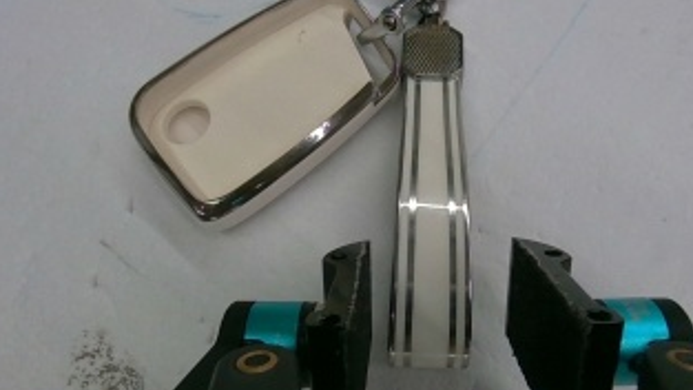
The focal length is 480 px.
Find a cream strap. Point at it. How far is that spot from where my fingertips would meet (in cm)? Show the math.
Where the fingertips would meet: at (429, 291), depth ≈ 11.2 cm
Cream strap: at (430, 269), depth ≈ 10.5 cm
Forward = object depth − fingertip depth = 10.5 − 11.2 = -0.7 cm
Right of the fingertips ≈ 0.0 cm
Down from the fingertips ≈ -0.5 cm
Distance = √(forward² + right² + down²) = √((-0.7)² + 0.0² + (-0.5)²) = 0.9 cm
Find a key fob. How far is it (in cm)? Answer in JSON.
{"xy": [260, 107], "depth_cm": 12.2}
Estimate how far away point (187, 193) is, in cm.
11.2
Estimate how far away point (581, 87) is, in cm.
13.4
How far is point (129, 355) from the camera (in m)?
0.116
